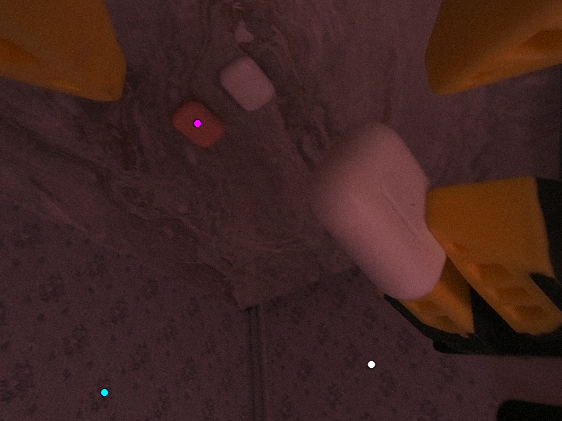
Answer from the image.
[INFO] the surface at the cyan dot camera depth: 51 centimeters
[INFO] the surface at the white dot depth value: 69 centimeters
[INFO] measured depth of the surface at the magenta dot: 41 centimeters
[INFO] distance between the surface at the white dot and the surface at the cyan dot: 48 centimeters
